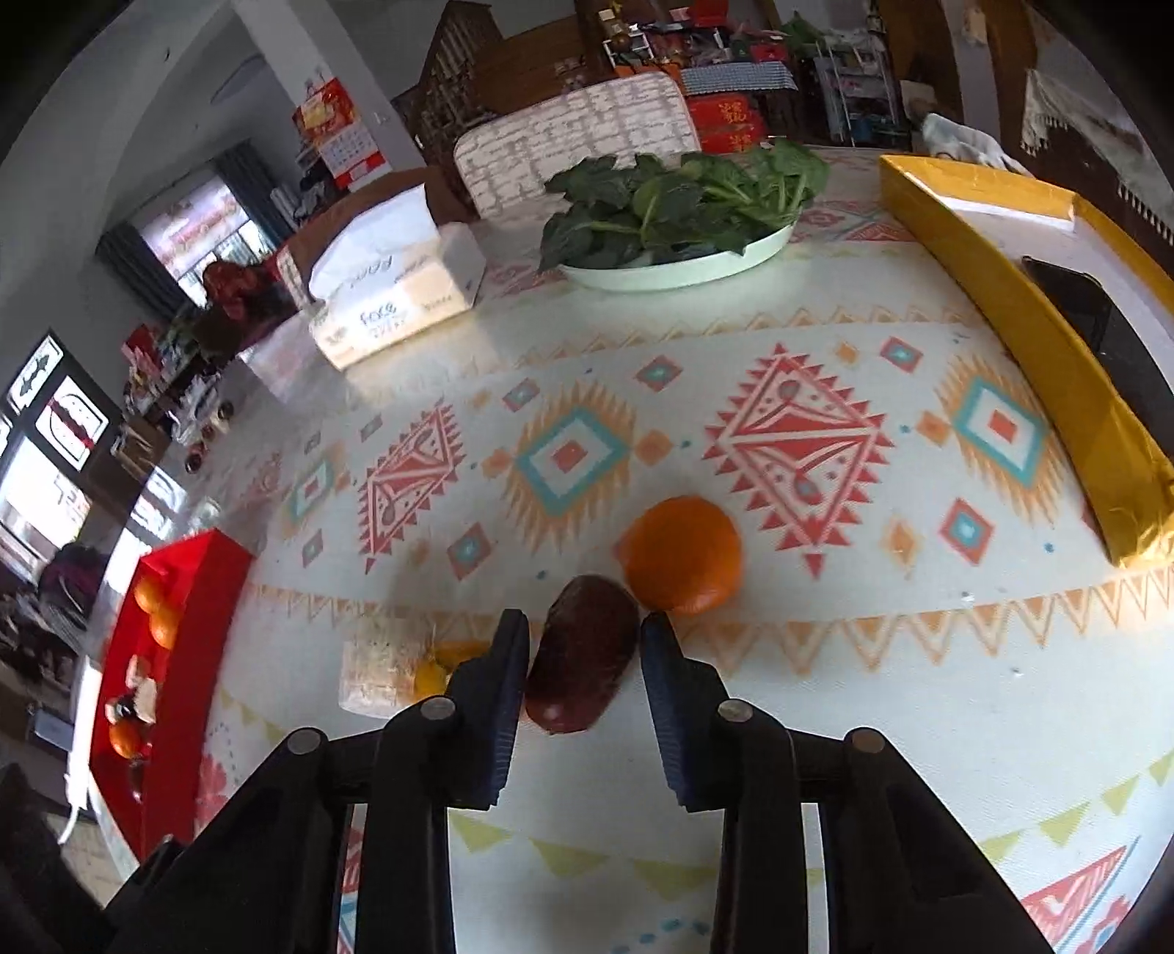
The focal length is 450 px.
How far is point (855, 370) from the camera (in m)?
0.16
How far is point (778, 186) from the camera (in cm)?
19.2
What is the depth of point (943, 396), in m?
0.14
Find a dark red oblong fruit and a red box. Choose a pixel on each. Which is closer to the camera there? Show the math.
Dark red oblong fruit: pixel (593, 621), depth ≈ 11.1 cm
Red box: pixel (202, 571), depth ≈ 20.3 cm
Compare the depths: 11.1 < 20.3
Closer: dark red oblong fruit
